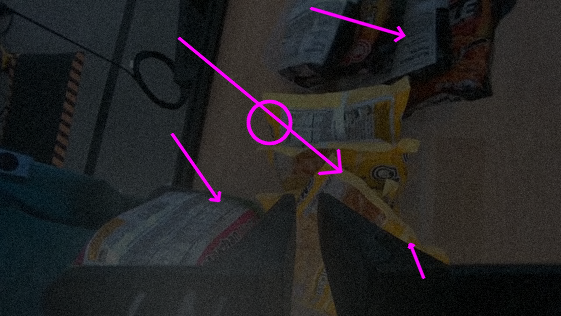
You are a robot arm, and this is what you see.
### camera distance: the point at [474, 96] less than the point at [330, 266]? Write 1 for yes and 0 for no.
0

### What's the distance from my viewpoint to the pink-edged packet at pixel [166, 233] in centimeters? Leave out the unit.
21.9

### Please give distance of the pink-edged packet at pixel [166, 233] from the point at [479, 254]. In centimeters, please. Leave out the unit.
30.2

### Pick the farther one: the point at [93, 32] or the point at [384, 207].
point at [93, 32]

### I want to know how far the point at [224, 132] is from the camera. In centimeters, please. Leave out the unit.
38.9

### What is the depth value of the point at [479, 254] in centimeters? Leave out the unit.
28.7

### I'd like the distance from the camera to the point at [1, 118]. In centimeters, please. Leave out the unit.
171.6

